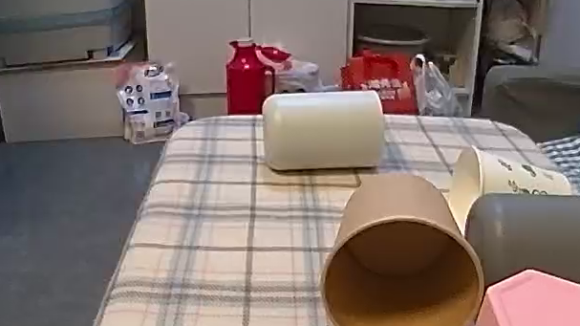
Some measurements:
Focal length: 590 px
Operator: Were the photo printed and hung upside down on a wall, which of the grey cup at 552,241 or the printed white cup at 504,179 would be seen nearer the ceiling?
Robot: the grey cup
Operator: If the box drawn around the brown paper cup at 399,265 is expanded until it covers the grey cup at 552,241 too, which vertical edge of the box stays where it was, the left or right one?
Robot: left
Operator: Suppose a radar at the camera lens pinged once. Would the echo off the cream cup at 323,131 arrive before the echo off the grey cup at 552,241?
Robot: no
Operator: Which direction, left or right as seen in the image, should the grey cup at 552,241 be nudged to get it farther from the brown paper cup at 399,265?
Robot: right
Operator: Answer true or false: the cream cup at 323,131 is to the right of the printed white cup at 504,179.
Robot: false
Operator: Where should a robot be, right or left of the printed white cup at 504,179, to push it away from the side edge of the picture it's nearest?
Robot: right
